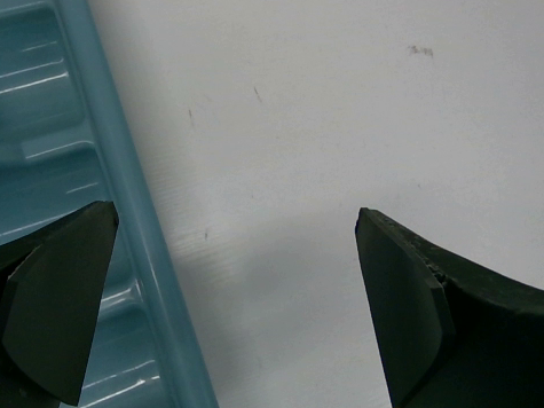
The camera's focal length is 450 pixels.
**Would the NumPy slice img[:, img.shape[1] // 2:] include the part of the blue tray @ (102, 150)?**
No

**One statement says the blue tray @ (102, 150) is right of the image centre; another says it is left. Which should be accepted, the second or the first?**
The second

